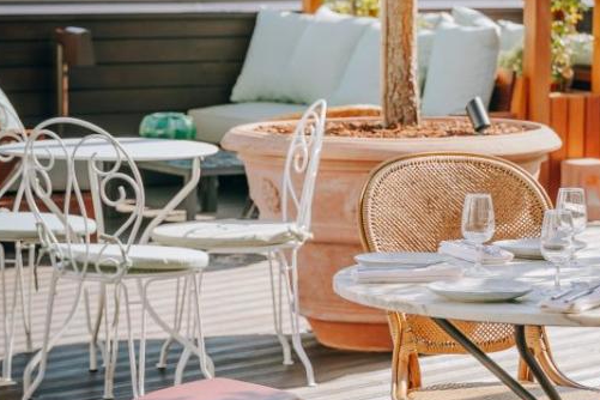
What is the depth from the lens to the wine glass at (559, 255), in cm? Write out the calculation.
Edge pixels: (553, 208), (559, 291)
True span parallel to the image plane ≈ 16.4 cm
Apparent span = √((559 − 553)² + (291 − 208)²) = 83 px
Focal length ≈ 1750 px
Distance = focal length × true span ÷ apparent span = 1750 × 16.4 ÷ 83 = 345.8 cm
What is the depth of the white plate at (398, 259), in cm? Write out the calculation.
Edge pixels: (354, 259), (442, 259)
True span parallel to the image plane ≈ 18.3 cm
Apparent span = 442 − 354 = 88 px
Distance = focal length × true span ÷ apparent span = 1750 × 18.3 ÷ 88 = 363.9 cm
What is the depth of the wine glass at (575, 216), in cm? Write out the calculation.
Edge pixels: (574, 186), (574, 251)
True span parallel to the image plane ≈ 13.1 cm
Apparent span = 251 − 186 = 65 px
Distance = focal length × true span ÷ apparent span = 1750 × 13.1 ÷ 65 = 352.7 cm
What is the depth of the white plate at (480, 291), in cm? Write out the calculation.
Edge pixels: (428, 288), (530, 292)
True span parallel to the image plane ≈ 19.1 cm
Apparent span = √((530 − 428)² + (292 − 288)²) = 102 px
Distance = focal length × true span ÷ apparent span = 1750 × 19.1 ÷ 102 = 327.7 cm
